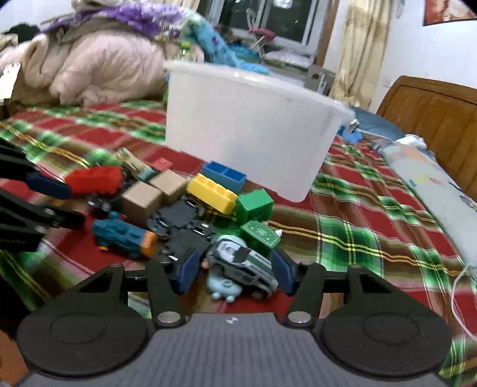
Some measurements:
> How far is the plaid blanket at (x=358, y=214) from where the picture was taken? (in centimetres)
Approx. 29.9 centimetres.
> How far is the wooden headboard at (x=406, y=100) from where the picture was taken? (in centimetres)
Approx. 103.1 centimetres.
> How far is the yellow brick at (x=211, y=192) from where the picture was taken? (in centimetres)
Approx. 22.0 centimetres.
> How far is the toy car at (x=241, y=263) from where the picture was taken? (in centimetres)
Approx. 15.8 centimetres.
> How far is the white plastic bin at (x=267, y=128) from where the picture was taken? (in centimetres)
Approx. 25.8 centimetres.
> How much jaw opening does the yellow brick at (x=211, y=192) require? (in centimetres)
Approx. 2.3 centimetres.
